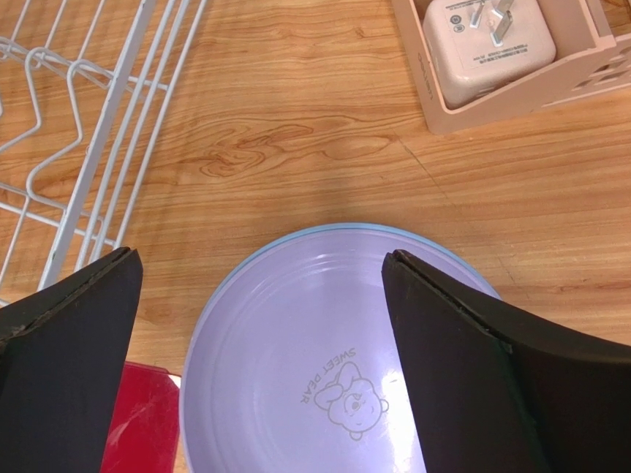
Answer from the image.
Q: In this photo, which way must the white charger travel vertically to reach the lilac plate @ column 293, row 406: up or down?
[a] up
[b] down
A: b
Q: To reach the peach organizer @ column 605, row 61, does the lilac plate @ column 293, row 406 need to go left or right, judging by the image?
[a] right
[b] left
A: a
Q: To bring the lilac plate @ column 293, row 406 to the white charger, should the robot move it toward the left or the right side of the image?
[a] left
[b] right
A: b
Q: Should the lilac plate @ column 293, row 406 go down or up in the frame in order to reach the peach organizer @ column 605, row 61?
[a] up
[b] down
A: a
